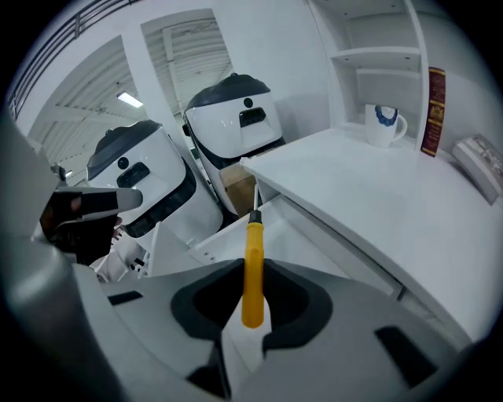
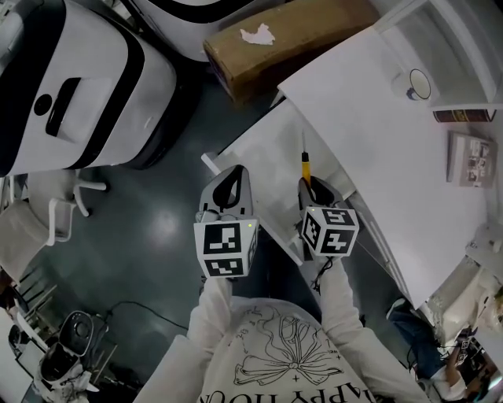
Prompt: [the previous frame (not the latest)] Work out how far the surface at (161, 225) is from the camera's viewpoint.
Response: The estimated depth of the surface at (161, 225) from the camera is 22.6 cm.

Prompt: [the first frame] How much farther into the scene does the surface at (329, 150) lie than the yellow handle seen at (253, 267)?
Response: The camera's distance to the surface at (329, 150) is greater than its distance to the yellow handle seen at (253, 267) by 11.4 cm.

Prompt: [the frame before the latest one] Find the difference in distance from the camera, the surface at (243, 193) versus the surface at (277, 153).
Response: The surface at (243, 193) is more remote from the camera than the surface at (277, 153) by 16.9 cm.

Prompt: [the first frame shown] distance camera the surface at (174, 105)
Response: The depth of the surface at (174, 105) is 329.9 cm.

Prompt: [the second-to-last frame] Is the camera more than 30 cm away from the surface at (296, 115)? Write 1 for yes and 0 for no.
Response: 1

